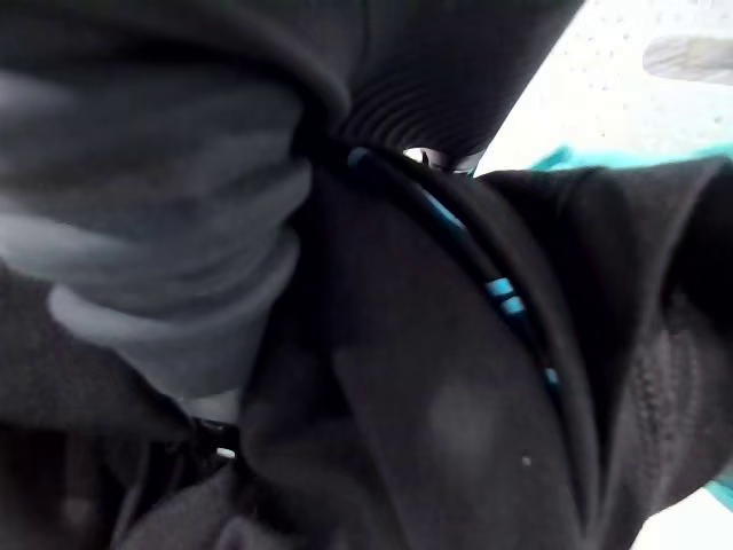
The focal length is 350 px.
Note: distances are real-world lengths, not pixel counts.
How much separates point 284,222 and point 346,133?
0.96 inches

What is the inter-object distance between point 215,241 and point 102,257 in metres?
0.01

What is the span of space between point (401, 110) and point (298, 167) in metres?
0.04

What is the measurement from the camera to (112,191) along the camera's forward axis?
0.04 metres

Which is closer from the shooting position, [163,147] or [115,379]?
[163,147]

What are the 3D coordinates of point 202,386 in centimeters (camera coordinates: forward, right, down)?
(6.8, -3.0, 1.9)

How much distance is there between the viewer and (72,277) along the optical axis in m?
0.05

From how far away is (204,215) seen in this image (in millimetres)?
45

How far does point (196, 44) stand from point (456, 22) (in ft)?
0.16

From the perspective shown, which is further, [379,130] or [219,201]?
[379,130]

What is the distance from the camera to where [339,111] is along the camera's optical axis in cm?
6.1

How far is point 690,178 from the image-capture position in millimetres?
75

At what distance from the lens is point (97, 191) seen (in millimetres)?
41

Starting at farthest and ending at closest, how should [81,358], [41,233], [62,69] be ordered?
[81,358], [41,233], [62,69]

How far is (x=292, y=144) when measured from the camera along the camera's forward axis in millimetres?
60

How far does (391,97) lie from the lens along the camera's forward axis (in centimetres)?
7.3

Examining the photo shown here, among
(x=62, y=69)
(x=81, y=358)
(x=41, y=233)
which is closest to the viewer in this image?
(x=62, y=69)

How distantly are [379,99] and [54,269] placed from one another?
6.4cm

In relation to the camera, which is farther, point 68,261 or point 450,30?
point 450,30

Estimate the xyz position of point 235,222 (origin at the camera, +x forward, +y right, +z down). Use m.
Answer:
(0.049, -0.017, -0.009)

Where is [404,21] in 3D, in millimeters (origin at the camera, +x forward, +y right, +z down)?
(63, 9, -49)

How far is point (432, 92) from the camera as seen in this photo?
0.249ft
